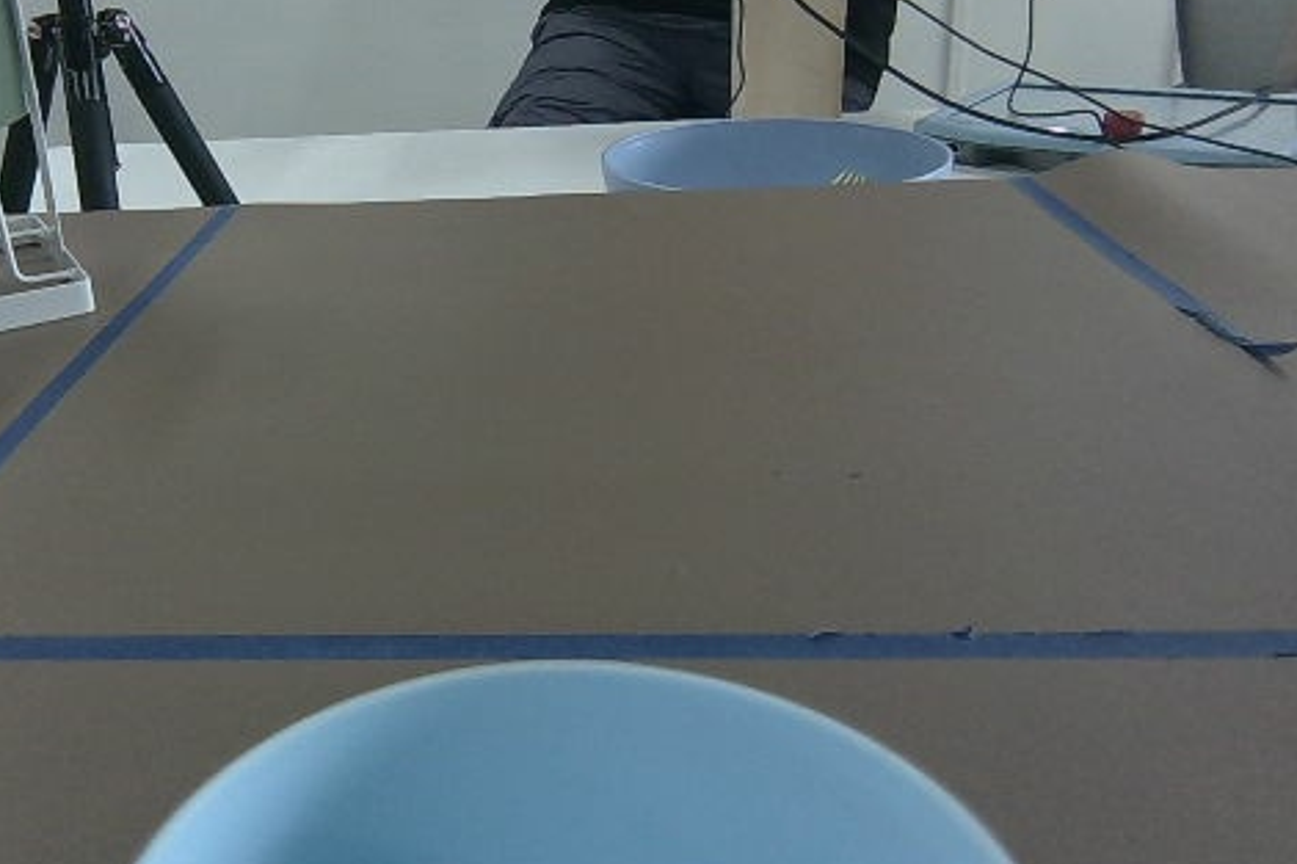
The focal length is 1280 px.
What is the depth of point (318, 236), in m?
0.62
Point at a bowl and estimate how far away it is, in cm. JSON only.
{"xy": [732, 153], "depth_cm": 81.9}
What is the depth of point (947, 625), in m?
0.29
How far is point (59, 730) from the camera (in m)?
0.27
